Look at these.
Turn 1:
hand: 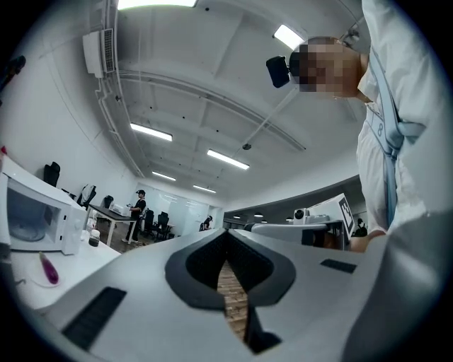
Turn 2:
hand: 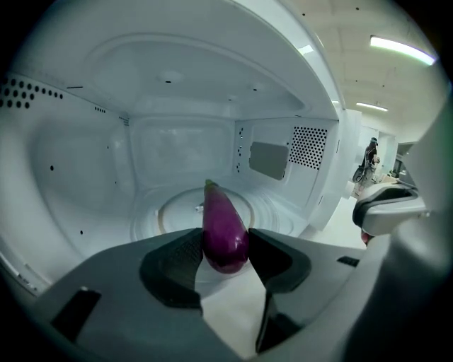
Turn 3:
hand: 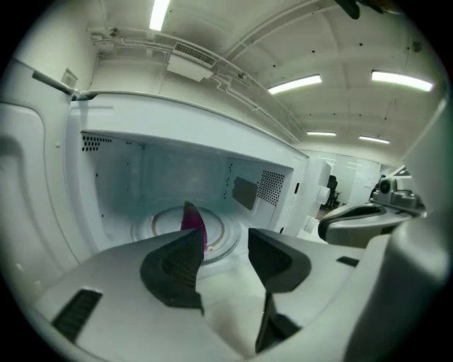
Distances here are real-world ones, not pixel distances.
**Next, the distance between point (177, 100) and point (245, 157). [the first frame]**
8.9 ft

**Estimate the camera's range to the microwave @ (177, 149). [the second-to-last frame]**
0.9 ft

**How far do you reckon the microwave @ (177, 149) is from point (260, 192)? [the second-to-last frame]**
0.8 ft

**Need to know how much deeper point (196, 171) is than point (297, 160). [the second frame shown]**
0.4 ft

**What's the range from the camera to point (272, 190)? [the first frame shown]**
11.2 ft

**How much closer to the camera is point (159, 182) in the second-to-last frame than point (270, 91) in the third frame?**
5.7 ft

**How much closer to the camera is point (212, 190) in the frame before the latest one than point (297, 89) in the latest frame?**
7.2 ft

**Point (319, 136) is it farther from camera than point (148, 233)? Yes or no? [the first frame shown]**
No

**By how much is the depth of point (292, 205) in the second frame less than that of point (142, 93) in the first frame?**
5.6 ft

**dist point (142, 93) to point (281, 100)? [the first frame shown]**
10.8 ft

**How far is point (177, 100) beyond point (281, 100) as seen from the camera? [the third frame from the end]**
1.5 ft

